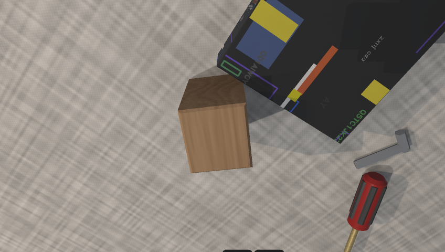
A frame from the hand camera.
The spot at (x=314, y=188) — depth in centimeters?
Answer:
27.6 cm
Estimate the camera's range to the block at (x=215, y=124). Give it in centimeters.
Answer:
17.8 cm
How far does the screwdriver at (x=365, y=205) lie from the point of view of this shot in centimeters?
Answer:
25.9 cm
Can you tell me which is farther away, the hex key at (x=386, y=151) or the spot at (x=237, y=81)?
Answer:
the hex key at (x=386, y=151)
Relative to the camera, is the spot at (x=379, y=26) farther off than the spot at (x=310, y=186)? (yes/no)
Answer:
no
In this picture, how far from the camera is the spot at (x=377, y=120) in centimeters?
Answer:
24.5 cm
